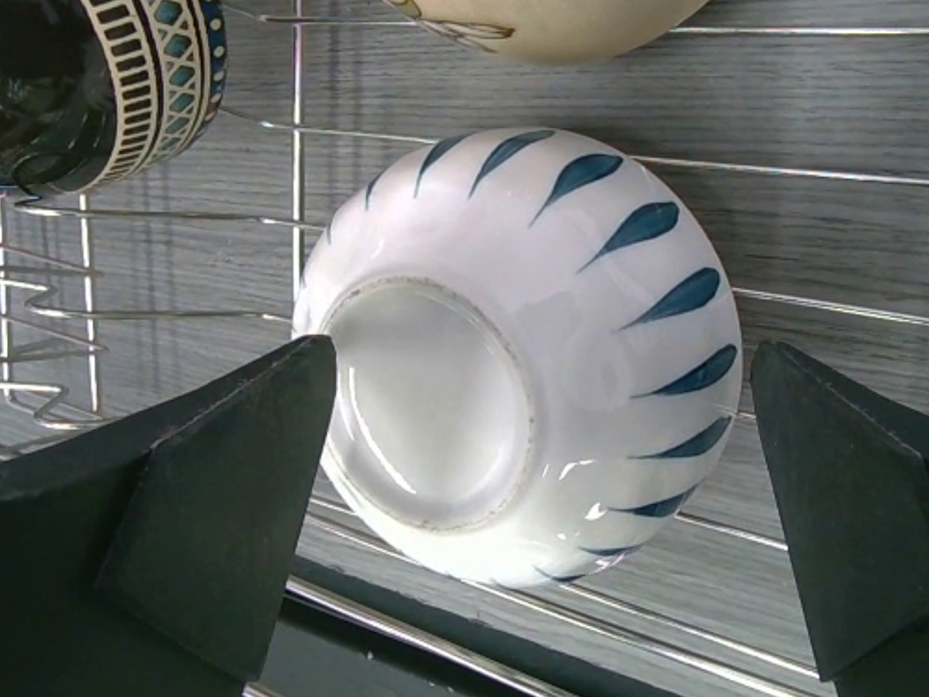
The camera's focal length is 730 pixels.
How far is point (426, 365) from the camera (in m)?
0.149
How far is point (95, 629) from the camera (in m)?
0.073
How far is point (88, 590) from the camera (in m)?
0.071
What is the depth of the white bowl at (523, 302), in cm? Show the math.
Real size ≈ 9.8 cm
Opposite edges: (474, 133), (571, 578)
Size in the image = √((571 - 474)² + (578 - 133)²) = 455 px
Depth = focal length × real size / size in the image = 730 × 9.8 / 455 = 15.7 cm
